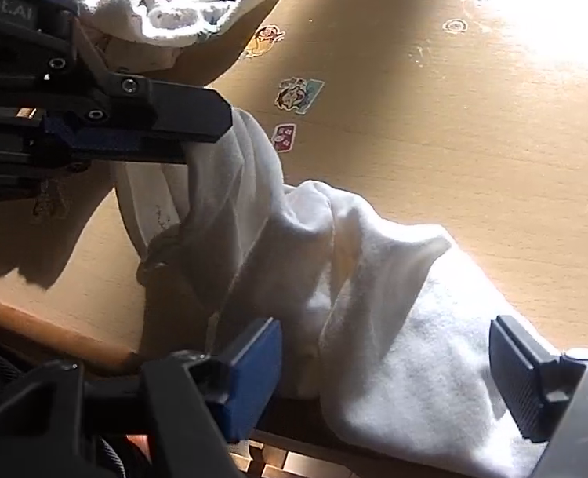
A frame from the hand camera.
Question: Please tell me the depth of the white cloth seen at (393, 292) as seen from the camera. In cm, please. Roughly is fine.
Answer: 21

Question: Give me the range from the camera to the spot at (9, 36). In cm, please. Roughly is fine.
Answer: 12

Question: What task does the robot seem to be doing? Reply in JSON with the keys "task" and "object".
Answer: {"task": "handling or folding fabric", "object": "white cloth"}

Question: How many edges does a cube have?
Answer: A cube has 12 edges.

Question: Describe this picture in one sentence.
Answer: Black robot grippers are around a crumpled white cloth at the edge of a sunlit wooden table with a few small stickers on it.

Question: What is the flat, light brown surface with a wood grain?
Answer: It is a wooden table top.

